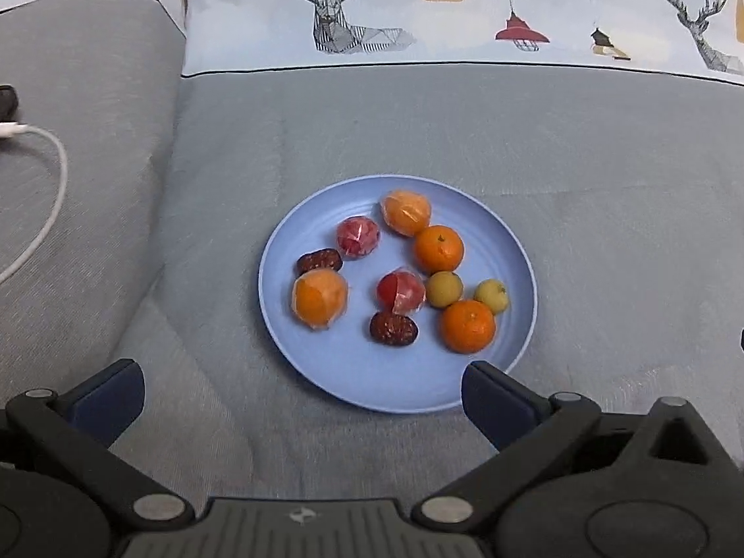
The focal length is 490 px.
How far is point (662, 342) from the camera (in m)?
0.302
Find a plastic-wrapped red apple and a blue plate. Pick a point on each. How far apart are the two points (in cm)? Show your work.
Plastic-wrapped red apple: pixel (355, 235), depth: about 34.9 cm
Blue plate: pixel (417, 377), depth: about 30.6 cm
Gap in the image plane: about 10.1 cm
Depth gap = 34.9 - 30.6 = 4.3 cm
Distance = sqrt(gap in the image plane^2 + depth gap^2) = sqrt(10.1^2 + 4.3^2) = 11.0 cm
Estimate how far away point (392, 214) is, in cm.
36.6
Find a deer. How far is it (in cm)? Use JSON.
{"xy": [333, 35], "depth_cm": 55.7}
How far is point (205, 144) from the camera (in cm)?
45.2
